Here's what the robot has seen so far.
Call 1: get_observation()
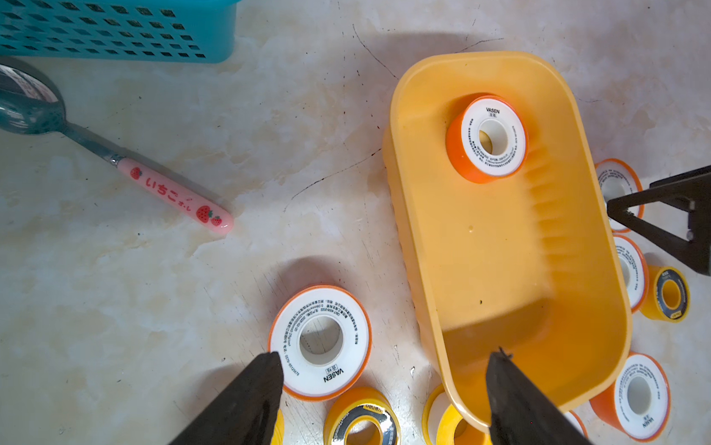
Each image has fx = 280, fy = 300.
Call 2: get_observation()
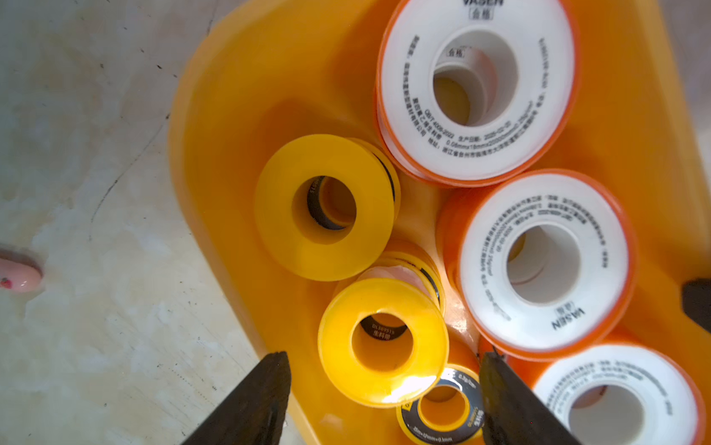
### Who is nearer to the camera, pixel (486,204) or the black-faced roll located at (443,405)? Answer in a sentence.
Pretty sure it's pixel (486,204).

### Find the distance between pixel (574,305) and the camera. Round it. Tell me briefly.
Approximately 10 cm.

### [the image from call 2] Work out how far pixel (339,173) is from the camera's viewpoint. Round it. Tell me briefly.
About 12 cm from the camera.

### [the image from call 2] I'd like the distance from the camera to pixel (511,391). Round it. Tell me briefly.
7 cm.

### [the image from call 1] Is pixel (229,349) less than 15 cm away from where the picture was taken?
No.

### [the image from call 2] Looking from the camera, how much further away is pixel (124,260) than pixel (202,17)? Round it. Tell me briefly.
Around 3 cm, I think.

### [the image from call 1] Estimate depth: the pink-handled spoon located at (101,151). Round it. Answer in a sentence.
I'd say 20 cm.

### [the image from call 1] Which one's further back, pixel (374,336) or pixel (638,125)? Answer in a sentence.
Pixel (638,125) is farther.

